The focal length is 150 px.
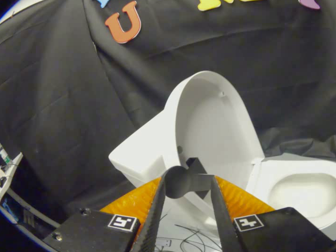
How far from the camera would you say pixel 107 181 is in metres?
1.181

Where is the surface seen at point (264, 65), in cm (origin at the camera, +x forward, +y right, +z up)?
(66.0, 53.0, 39.0)

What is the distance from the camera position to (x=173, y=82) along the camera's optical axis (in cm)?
100.3

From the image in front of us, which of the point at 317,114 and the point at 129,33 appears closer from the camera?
the point at 317,114

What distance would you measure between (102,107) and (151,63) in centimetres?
57.1

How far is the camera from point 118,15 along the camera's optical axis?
770mm

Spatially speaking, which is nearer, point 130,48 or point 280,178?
point 280,178

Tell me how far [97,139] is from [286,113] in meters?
1.446

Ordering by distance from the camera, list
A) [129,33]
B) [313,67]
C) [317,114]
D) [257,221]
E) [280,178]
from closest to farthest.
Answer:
1. [257,221]
2. [280,178]
3. [313,67]
4. [317,114]
5. [129,33]

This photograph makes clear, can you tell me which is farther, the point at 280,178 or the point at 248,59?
the point at 248,59

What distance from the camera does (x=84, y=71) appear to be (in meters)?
0.998

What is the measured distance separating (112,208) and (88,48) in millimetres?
1325

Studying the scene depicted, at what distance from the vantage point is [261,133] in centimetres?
100.0

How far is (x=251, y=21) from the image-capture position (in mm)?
507

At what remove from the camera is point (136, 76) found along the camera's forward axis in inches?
41.08

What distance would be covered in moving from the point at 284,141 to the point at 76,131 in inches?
63.92

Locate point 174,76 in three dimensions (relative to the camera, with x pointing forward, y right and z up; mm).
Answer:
(966, 37, 381)

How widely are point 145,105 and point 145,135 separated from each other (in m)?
0.967

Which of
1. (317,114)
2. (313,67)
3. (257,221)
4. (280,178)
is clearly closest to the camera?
(257,221)

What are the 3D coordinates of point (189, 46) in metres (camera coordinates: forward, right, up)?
(0.777, 0.109, 0.540)

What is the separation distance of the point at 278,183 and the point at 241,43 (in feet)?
2.583

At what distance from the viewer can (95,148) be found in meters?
1.164

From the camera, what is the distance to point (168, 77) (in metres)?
0.988
